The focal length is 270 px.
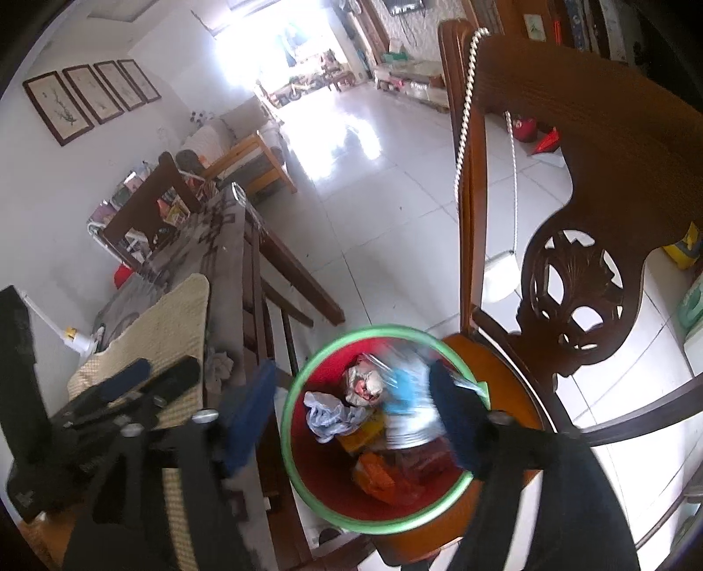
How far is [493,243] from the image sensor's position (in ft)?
3.628

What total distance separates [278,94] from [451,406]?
5914 millimetres

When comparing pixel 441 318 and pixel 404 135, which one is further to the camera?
pixel 404 135

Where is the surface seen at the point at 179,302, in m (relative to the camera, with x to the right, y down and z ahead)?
(-0.315, 0.012, 0.422)

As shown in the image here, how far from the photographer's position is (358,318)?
3.877 feet

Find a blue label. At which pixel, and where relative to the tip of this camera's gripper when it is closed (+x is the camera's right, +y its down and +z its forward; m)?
[409,404], offset (0.074, 0.106, 0.199)

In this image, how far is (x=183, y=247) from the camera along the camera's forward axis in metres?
0.566

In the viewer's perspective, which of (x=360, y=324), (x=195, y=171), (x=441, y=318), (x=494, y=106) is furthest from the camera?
(x=195, y=171)

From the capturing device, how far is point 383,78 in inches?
103.22

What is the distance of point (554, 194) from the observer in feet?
3.568

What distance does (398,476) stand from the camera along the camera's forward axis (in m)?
0.291

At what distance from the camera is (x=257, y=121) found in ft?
8.703

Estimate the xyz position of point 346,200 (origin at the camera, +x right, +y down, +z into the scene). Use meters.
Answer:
(-0.041, -0.635, 1.714)

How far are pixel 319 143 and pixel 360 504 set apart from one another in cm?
294.2

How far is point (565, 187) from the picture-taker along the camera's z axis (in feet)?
3.527

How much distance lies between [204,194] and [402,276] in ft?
4.672

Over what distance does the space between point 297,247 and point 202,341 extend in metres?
1.347

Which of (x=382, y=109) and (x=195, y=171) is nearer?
(x=195, y=171)
